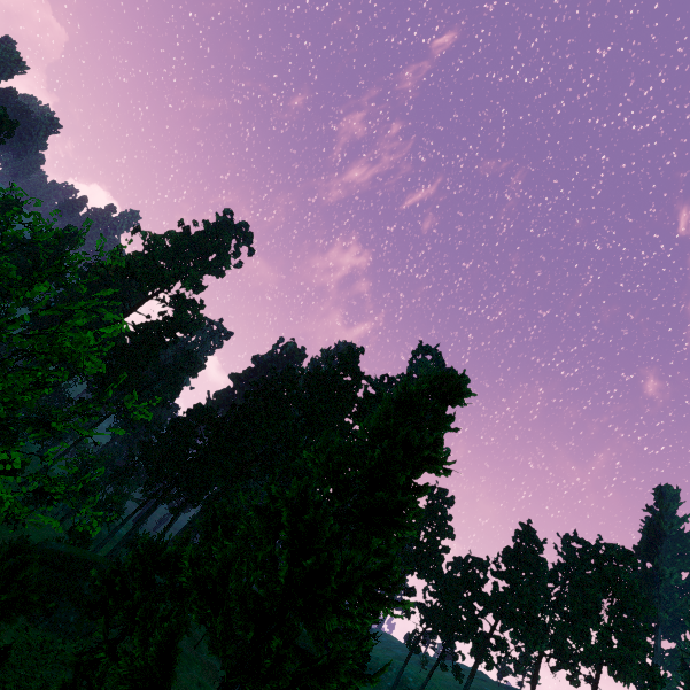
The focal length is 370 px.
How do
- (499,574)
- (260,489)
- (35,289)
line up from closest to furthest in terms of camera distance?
(35,289) < (499,574) < (260,489)

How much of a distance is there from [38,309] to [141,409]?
3.90m

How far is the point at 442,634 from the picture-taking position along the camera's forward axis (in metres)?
58.1

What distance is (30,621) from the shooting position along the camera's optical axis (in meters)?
25.5

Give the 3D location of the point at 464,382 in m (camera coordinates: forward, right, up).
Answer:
(17.83, 5.75, -1.85)

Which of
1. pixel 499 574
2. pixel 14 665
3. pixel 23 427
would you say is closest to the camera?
pixel 14 665

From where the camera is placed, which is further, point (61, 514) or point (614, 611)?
point (61, 514)

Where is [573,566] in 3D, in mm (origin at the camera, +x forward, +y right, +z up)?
(57664, 35576, -34611)

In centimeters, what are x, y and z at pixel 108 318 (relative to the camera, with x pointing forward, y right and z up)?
(820, -533, 59)

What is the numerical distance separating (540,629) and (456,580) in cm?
1315

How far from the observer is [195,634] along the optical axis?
157 feet

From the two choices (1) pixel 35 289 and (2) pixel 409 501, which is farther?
(2) pixel 409 501

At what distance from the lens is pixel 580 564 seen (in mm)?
59282

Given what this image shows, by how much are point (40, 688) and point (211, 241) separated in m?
63.6

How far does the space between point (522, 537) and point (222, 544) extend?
5863 centimetres

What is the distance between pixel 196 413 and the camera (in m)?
61.1

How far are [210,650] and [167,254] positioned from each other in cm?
6261

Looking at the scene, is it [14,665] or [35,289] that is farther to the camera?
[14,665]

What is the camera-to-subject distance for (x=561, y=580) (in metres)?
59.9

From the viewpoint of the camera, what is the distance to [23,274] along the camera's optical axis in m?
59.4

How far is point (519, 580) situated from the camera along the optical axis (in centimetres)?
4996

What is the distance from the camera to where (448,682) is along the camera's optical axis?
72.7 m

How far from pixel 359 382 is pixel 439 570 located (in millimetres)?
31224
